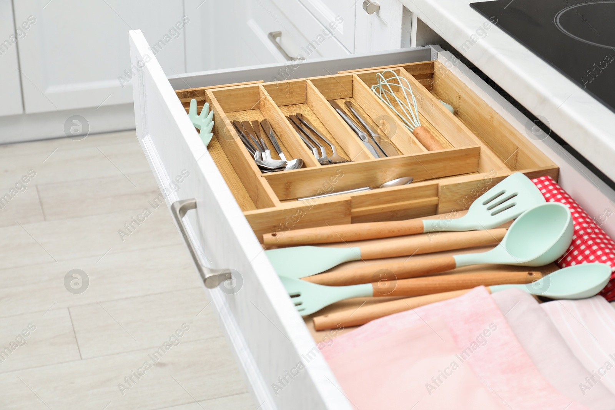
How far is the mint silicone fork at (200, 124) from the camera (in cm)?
171.8
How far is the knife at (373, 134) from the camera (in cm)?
177.4
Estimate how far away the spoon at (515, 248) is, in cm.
152.9
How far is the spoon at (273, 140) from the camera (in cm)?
172.2
